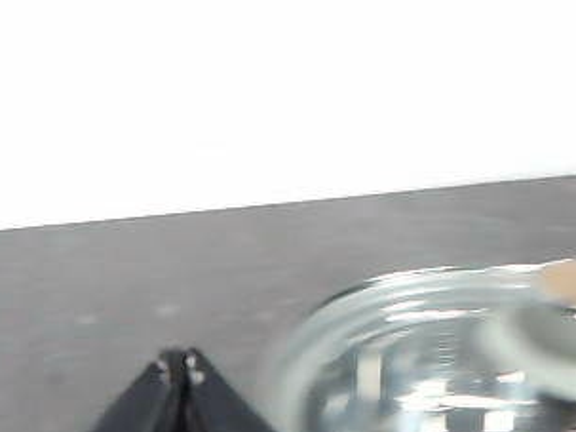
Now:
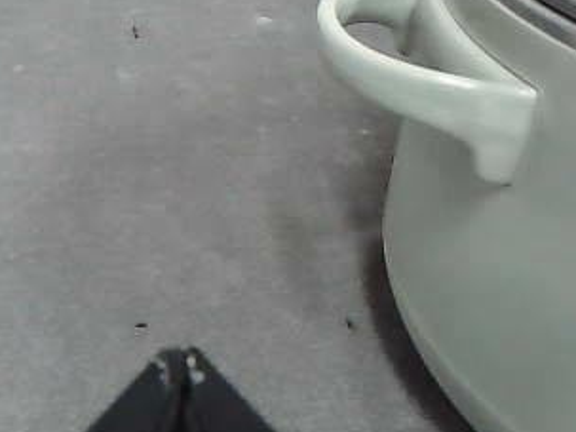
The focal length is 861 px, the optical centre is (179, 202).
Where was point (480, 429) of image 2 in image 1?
out of view
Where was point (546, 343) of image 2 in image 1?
out of view
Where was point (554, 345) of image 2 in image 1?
out of view
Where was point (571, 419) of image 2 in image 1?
out of view
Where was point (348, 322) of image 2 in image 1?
out of view
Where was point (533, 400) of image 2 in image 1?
out of view
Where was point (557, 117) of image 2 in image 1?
out of view
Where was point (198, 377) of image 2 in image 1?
on the gripper
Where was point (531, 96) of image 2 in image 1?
out of view
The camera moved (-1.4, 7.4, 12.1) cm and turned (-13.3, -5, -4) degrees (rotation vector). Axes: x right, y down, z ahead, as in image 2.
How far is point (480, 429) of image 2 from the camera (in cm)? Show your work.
Match in image 1: out of view, so can't triangulate
Depth ≈ 23.8 cm
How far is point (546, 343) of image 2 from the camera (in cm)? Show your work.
Match in image 1: out of view, so can't triangulate
Depth ≈ 20.4 cm
